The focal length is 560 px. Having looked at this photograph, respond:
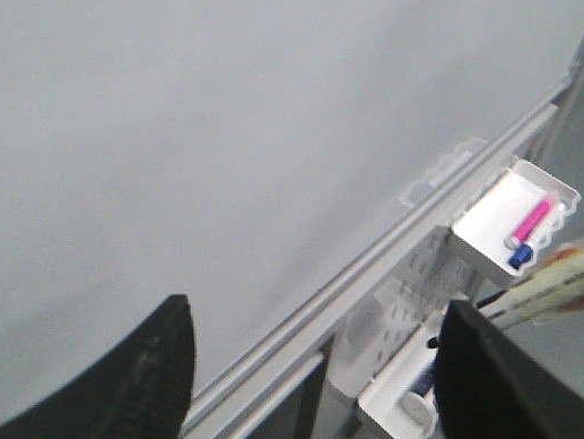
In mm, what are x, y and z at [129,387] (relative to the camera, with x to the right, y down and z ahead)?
(-23, 24, 84)

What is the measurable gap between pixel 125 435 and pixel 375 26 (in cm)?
20.7

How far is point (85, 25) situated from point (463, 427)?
12.3 centimetres

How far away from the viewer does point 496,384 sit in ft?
0.292

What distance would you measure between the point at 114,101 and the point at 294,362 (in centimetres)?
10.2

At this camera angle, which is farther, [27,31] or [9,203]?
[9,203]

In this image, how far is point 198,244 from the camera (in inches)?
9.11

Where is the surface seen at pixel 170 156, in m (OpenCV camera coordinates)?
(-0.041, -0.021, 0.188)

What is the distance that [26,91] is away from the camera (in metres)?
0.137

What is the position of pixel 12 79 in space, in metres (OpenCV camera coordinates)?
(-0.065, -0.033, 0.132)

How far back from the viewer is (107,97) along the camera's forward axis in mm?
155

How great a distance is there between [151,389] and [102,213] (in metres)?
0.100

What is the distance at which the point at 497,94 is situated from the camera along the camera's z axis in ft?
1.475

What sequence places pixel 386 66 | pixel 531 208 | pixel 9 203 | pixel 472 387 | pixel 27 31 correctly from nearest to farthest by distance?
pixel 472 387
pixel 27 31
pixel 9 203
pixel 386 66
pixel 531 208

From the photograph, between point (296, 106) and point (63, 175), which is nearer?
point (63, 175)

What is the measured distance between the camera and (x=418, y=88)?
12.47 inches

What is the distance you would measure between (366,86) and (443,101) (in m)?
0.113

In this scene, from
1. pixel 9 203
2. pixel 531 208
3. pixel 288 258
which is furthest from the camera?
pixel 531 208

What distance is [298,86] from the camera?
22.2cm

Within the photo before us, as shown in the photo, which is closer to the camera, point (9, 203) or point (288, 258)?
point (9, 203)

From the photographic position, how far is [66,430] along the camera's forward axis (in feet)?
0.240

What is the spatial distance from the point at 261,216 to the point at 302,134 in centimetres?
4.3

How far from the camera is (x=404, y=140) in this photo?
346 millimetres
